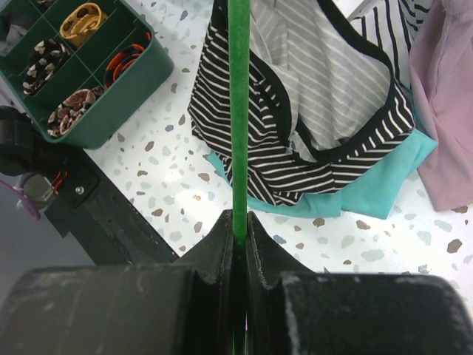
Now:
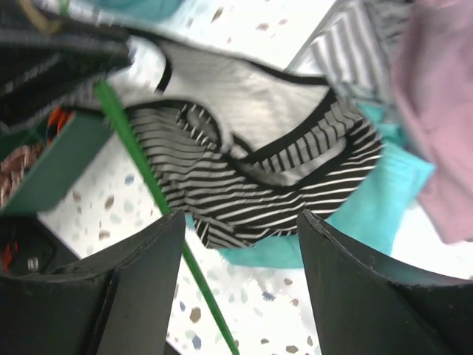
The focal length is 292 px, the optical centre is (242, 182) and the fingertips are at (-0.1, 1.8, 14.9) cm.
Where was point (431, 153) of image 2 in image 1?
[436, 132]
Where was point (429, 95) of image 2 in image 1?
[440, 78]
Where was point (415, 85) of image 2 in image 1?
[431, 68]
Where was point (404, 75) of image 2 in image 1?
[422, 58]
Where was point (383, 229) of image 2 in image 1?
[384, 191]
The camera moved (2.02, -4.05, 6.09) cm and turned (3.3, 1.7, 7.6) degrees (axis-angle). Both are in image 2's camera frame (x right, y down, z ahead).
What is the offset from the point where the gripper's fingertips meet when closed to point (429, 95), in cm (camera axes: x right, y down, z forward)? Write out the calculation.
Same point in image 1: (440, 78)
Lens distortion: small, but the shift is too small to rely on once the turn is undone
Estimated depth ≈ 25.3 cm
Right of the camera ≈ 16.4 cm
Down from the camera ≈ -7.6 cm
Offset = (right, down, depth) - fingertips = (16.4, -7.6, 25.3) - (-0.1, 1.8, 14.9) = (16.5, -9.4, 10.4) cm
Between the fingers? no
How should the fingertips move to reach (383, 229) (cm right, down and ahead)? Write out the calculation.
Same point in image 1: (384, 191)
Lens distortion: small
Without the rotation = (384, 191) rotated by (-3.3, -1.7, -7.6) degrees = (375, 189)
Disparity in y = 189 - 229 = -40 px
Pixels from centre = 189 - 182 = 7 px
Depth = (focal length × move down - pixels from centre × move ahead) / disparity = (292 × (-4.05) - 7 × 6.09) / (-40) = (-1182.6 - 42.63) / (-40) = -1225.23 / (-40) = 30.6 cm
Right of the camera ≈ 14.9 cm
Down from the camera ≈ 5.0 cm
Offset = (right, down, depth) - fingertips = (14.9, 5.0, 30.6) - (-0.1, 1.8, 14.9) = (15.0, 3.2, 15.7) cm
Between the fingers? no
